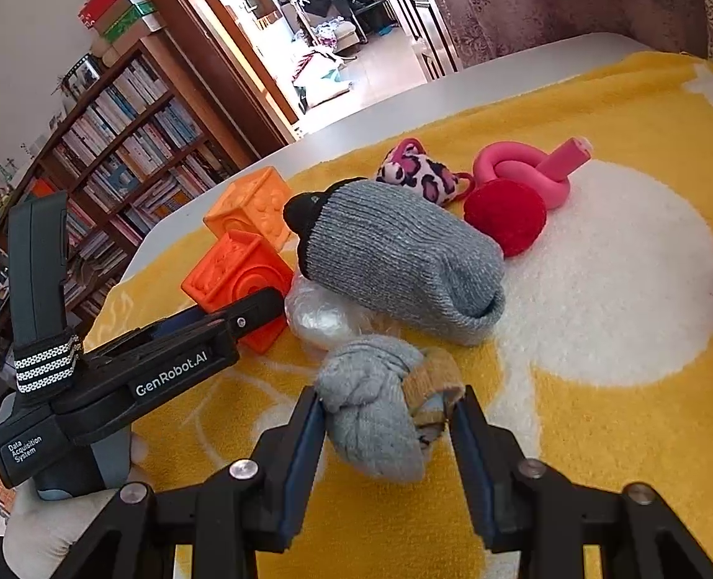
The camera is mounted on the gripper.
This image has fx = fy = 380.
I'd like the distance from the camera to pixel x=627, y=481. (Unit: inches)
Approximately 3.7 in
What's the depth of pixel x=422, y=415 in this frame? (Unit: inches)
Approximately 4.4 in
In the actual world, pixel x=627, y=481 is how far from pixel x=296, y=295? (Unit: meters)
Approximately 0.169 m
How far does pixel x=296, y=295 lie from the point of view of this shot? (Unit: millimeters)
Approximately 191 mm
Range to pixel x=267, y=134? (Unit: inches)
Approximately 63.5 in
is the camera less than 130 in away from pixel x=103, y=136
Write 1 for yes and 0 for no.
1
